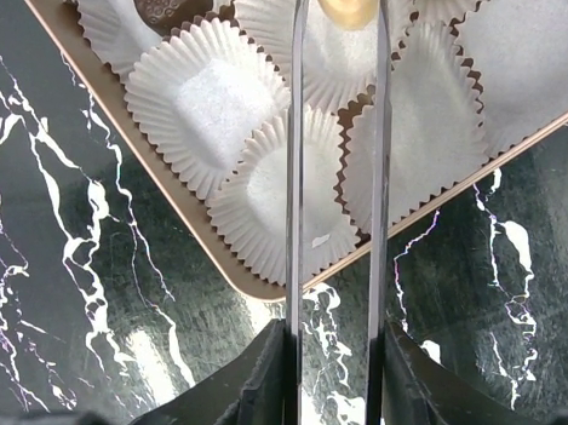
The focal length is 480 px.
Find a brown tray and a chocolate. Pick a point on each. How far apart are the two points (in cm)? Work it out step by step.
Brown tray: pixel (69, 30), depth: about 19.9 cm
Chocolate: pixel (168, 0), depth: about 21.3 cm
Gap across the image: about 4.3 cm
Depth gap = 21.3 - 19.9 = 1.4 cm
Distance = sqrt(gap across the image^2 + depth gap^2) = sqrt(4.3^2 + 1.4^2) = 4.5 cm
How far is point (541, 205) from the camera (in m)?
0.224
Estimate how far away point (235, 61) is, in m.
0.213
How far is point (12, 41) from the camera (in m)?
0.250
